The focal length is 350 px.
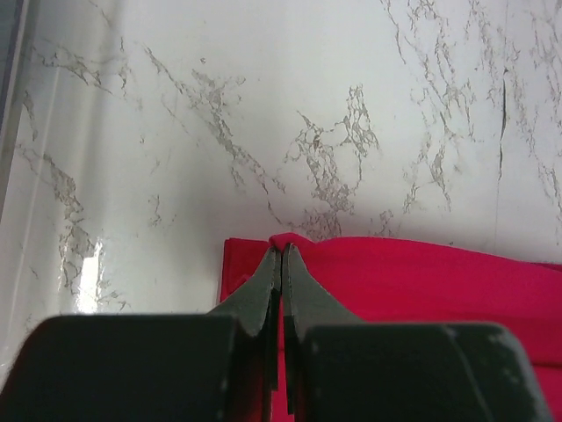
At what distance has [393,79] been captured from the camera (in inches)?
10.32

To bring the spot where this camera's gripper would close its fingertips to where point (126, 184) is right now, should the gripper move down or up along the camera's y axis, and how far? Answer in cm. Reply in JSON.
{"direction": "up", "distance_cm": 3.5}

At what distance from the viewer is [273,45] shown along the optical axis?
227 millimetres

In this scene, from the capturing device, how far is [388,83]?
0.260 metres

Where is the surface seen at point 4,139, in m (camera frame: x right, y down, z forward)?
(-0.145, -0.038, 0.176)

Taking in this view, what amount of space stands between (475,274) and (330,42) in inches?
7.79

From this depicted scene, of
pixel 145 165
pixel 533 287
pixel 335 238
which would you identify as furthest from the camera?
pixel 533 287

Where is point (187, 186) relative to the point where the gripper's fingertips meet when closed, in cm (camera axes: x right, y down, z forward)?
(-5.8, -3.4, 6.0)

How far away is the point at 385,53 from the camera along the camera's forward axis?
0.259 metres

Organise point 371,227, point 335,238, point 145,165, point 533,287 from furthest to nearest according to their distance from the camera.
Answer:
1. point 533,287
2. point 371,227
3. point 335,238
4. point 145,165

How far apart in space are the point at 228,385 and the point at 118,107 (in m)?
0.197

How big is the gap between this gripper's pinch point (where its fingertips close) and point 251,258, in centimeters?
7.2

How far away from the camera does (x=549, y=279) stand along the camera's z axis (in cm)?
28.5

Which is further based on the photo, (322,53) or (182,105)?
(322,53)

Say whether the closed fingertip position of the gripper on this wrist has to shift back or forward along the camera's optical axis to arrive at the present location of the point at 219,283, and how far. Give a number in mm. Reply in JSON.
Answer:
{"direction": "forward", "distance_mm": 67}

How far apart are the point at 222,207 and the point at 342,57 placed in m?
0.138

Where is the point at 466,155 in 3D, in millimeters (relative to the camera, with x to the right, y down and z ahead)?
(153, -48, 290)

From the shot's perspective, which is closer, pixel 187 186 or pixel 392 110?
pixel 187 186

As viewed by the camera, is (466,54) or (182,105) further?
(466,54)

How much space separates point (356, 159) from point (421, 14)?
5.27 inches

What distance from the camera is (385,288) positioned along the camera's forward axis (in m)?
0.237

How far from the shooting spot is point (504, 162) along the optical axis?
1.005ft

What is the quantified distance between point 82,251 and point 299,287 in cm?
14.7

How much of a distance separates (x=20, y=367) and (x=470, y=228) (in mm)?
318

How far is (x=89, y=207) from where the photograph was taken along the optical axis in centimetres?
19.0

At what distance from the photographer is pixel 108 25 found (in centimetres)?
19.2

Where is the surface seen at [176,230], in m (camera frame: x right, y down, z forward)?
(-0.066, 0.011, 0.207)
